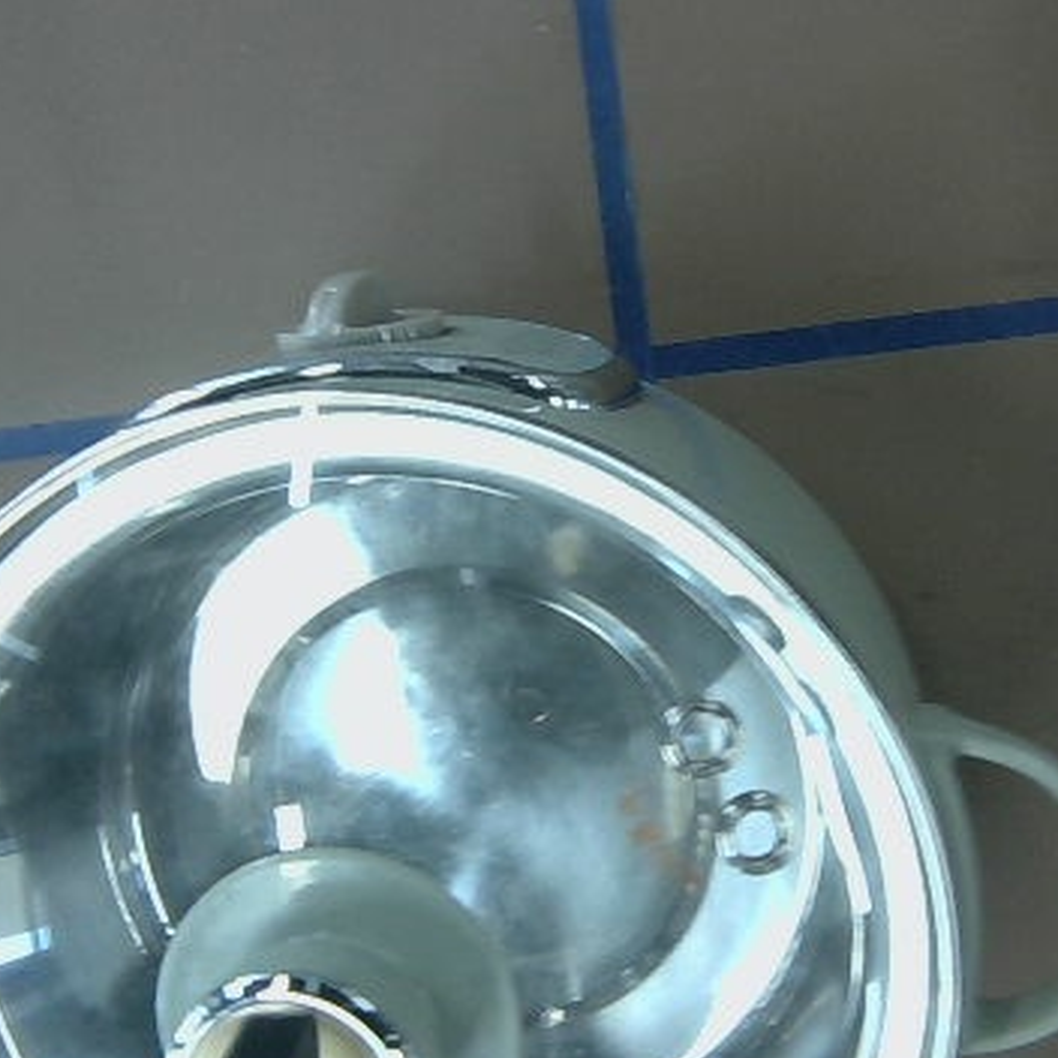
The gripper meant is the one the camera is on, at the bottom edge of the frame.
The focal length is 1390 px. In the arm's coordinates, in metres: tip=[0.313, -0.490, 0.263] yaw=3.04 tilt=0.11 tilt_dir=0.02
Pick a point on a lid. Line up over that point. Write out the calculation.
Lid: at (389, 668)
Going straight down, the gripper lands at: (763, 709)
Gap right in the picture ≈ -0.089 m
Gap up in the picture ≈ 0.005 m
Picture right, in the arm's axes = (cos(yaw), sin(yaw)) = (cos(3.04), sin(3.04)) = (-0.995, 0.101)
Picture up, in the arm's axes = (-sin(yaw), cos(yaw)) = (-0.101, -0.995)
Move = gap right × picture right + gap up × picture up = -0.089 × (-0.995, 0.101) + 0.005 × (-0.101, -0.995) = (0.088, -0.014) m
New position = tip + move = (0.313, -0.490) + (0.088, -0.014) = (0.401, -0.504) m
Length of the move = √(0.088² + (-0.014)²) = 0.089 m
Lined up before the move (within 0.02 m)? 0.089 ≥ 0.02, so no
